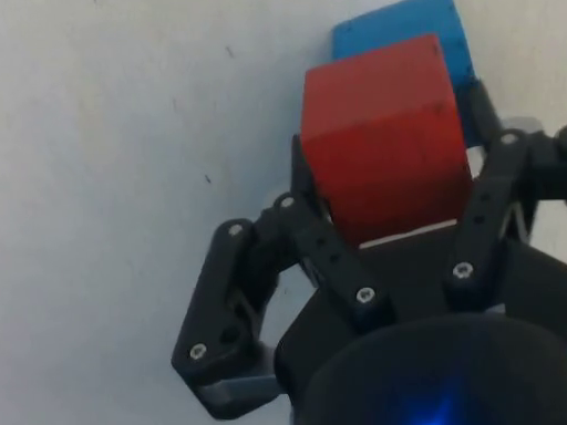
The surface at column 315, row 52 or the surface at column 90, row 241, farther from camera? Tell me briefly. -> The surface at column 90, row 241.
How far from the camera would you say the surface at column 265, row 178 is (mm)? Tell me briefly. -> About 342 mm from the camera.
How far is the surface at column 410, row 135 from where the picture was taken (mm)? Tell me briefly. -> Maybe 196 mm.
